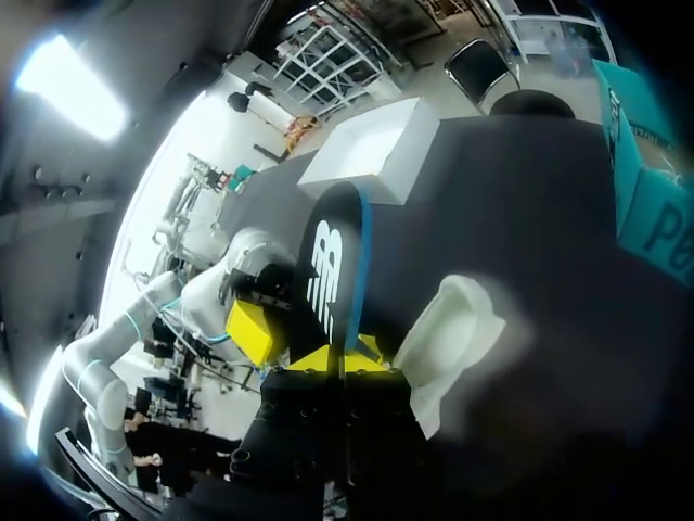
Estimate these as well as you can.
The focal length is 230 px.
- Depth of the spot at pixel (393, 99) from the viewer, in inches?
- ~96.8 in
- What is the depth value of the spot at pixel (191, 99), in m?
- ~2.987 m
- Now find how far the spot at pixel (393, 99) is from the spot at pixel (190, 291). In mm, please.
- ~3255 mm
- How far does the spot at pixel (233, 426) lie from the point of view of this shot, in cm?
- ~194.6 cm
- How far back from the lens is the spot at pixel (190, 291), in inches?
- ~12.7 in
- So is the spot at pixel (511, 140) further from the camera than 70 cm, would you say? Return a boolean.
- False
